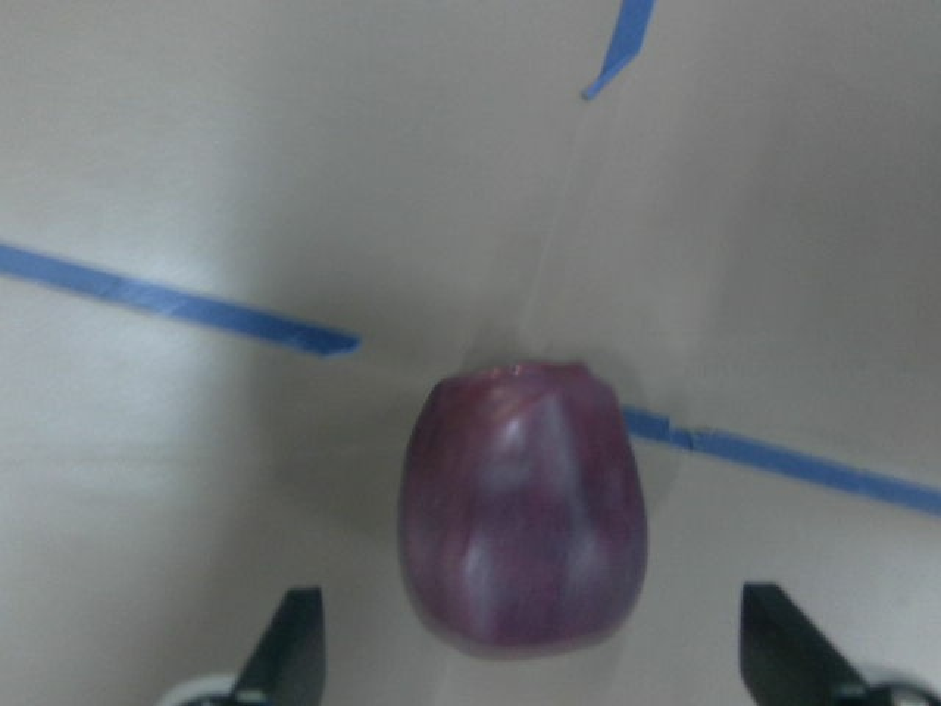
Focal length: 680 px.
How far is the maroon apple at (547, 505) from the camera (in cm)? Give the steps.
Physical size ≈ 6.5 cm
Opposite edges: (400, 505), (643, 505)
Size in the image = 643 − 400 = 243 px
Distance = focal length × physical size / size in the image = 680 × 6.5 / 243 = 18.2 cm
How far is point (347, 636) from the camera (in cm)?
23.9
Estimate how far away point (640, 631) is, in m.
0.243
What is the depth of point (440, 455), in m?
0.179
